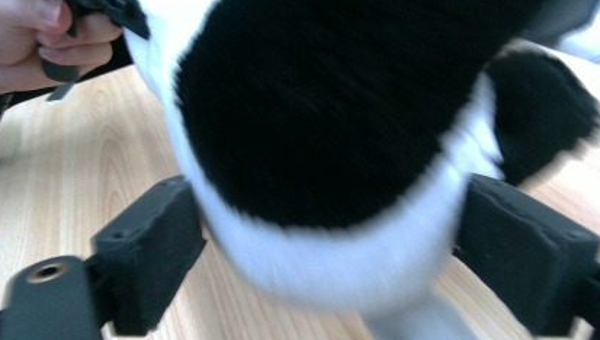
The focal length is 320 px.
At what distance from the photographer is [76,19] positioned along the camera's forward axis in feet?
0.690

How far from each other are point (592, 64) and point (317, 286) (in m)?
0.392

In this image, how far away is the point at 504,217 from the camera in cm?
7.4

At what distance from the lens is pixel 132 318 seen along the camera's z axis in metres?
0.065

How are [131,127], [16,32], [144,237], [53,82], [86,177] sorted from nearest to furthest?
[144,237], [16,32], [53,82], [86,177], [131,127]

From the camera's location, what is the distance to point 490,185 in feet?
0.275

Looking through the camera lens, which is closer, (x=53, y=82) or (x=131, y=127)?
(x=53, y=82)

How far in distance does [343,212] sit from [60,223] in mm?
277

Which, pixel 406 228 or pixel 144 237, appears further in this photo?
pixel 406 228

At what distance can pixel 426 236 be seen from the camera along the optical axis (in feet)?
0.309

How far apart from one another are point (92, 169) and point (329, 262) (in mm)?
301

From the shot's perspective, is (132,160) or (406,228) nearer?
(406,228)

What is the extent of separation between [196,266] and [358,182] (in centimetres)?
16.5

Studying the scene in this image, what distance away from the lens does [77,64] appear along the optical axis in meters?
0.242

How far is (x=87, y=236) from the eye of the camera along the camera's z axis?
251mm

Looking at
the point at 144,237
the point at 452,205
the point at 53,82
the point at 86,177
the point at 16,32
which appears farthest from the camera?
the point at 86,177

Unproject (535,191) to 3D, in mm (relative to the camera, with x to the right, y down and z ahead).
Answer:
(168, 15, 224)

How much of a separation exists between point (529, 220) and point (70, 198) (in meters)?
0.337

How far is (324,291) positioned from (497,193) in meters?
0.057

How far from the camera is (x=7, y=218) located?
0.906 ft

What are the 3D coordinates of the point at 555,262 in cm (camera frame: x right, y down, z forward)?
(5.0, 1.8, 6.1)

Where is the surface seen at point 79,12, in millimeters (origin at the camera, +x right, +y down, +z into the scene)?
(-152, -109, 215)

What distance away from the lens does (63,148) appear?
337 mm
